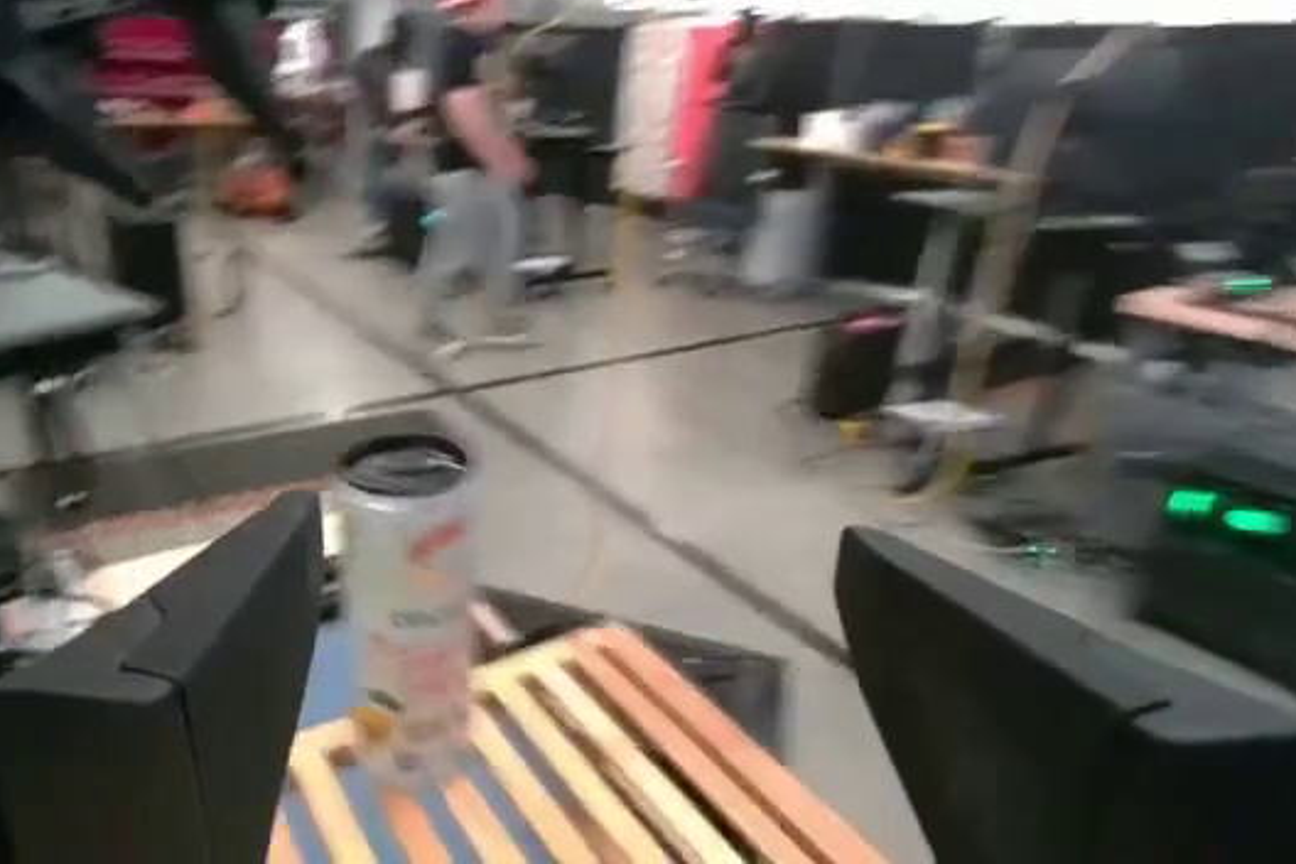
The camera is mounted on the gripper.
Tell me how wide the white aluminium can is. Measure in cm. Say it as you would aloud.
five centimetres
